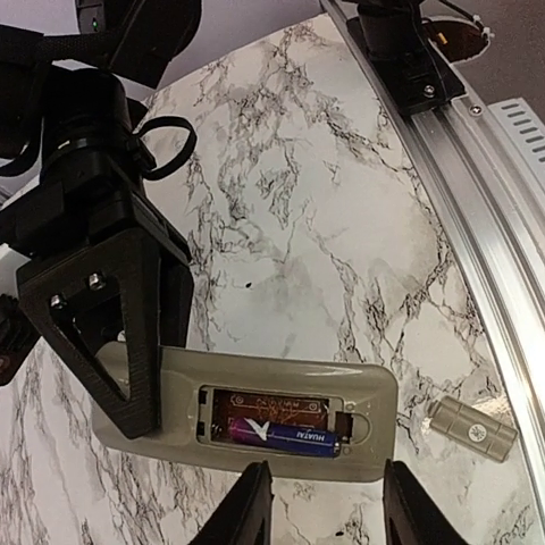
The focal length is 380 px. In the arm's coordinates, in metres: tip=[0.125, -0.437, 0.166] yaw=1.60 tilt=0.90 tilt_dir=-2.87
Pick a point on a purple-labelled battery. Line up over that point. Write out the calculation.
Purple-labelled battery: pixel (296, 439)
Where the gripper would land: (364, 470)
Offset right in the image ≈ -0.023 m
Offset up in the image ≈ 0.012 m
Image right, in the arm's axes = (cos(yaw), sin(yaw)) = (cos(1.60), sin(1.60)) = (-0.029, 1.000)
Image up, in the arm's axes = (-sin(yaw), cos(yaw)) = (-1.000, -0.029)
Move = offset right × image right + offset up × image up = -0.023 × (-0.029, 1.000) + 0.012 × (-1.000, -0.029) = (-0.011, -0.023) m
New position = tip + move = (0.125, -0.437) + (-0.011, -0.023) = (0.114, -0.460) m
Distance to move = √((-0.011)² + (-0.023)²) = 0.025 m
Lined up before the move (within 0.02 m)? 0.025 ≥ 0.02, so no
